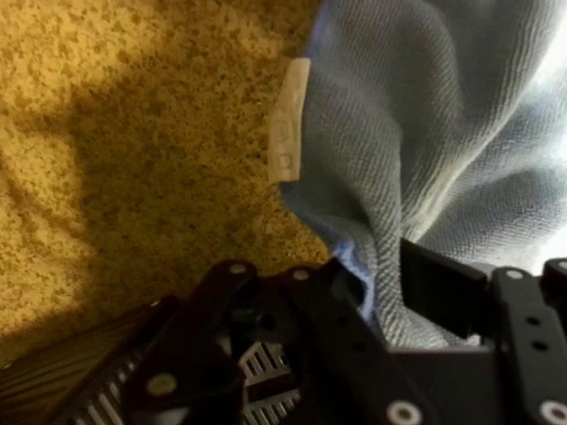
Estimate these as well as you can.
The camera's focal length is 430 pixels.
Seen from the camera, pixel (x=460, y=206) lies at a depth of 19.6 cm.
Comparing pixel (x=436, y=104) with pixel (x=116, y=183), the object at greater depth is pixel (x=116, y=183).
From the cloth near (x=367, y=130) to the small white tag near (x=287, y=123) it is 2.9 cm.
